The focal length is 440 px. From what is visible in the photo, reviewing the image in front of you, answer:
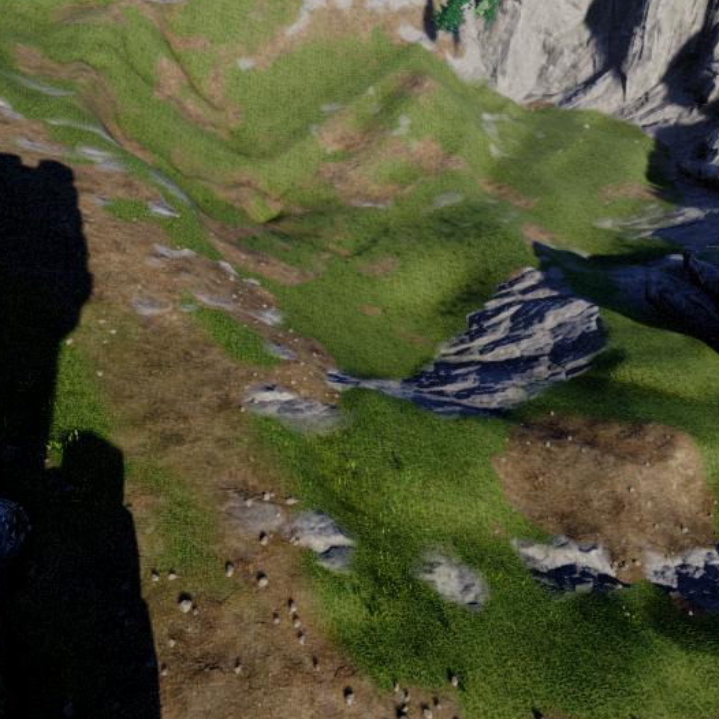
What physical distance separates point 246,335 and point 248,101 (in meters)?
39.9

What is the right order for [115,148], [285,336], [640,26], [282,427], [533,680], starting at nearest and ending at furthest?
[533,680] → [282,427] → [285,336] → [115,148] → [640,26]

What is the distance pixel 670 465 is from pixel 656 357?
8.46 meters

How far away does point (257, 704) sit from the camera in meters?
11.6

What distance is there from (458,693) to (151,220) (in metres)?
27.6

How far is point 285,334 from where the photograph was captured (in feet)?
84.6

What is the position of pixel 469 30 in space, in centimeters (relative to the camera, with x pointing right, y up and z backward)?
(1656, 5004, -6501)

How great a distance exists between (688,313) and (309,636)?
32.7 meters

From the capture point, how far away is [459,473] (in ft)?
67.5

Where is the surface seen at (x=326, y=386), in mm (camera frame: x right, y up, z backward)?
(-1855, -1366, -23331)

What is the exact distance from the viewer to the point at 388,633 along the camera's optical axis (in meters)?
14.7

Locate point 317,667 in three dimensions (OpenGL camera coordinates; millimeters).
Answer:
(-1231, -8692, -12811)

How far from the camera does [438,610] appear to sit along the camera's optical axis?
52.5 feet

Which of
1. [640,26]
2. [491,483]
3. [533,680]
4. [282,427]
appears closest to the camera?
[533,680]

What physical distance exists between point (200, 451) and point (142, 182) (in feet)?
70.8

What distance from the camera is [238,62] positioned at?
49778 mm

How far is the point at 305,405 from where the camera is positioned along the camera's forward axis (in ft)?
70.7

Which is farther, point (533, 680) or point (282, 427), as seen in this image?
point (282, 427)

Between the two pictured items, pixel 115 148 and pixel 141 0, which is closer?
pixel 115 148

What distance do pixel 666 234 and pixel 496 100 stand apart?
107 feet

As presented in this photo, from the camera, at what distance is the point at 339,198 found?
46.8 metres

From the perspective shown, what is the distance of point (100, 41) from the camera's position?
128 feet

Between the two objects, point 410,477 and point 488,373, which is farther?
point 488,373
